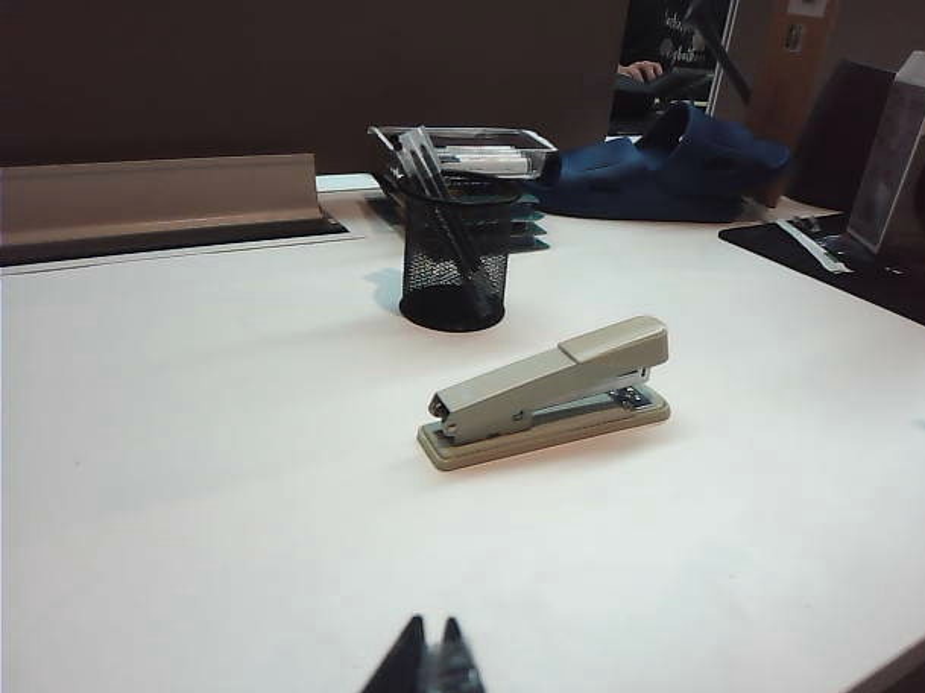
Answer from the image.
Along the tool's pointing axis, how far past the tip is the stapler located at (582,388), in centimeters?
27.4
gripper has to go right for the stapler located at (582,388)? Answer yes or no.
Yes.
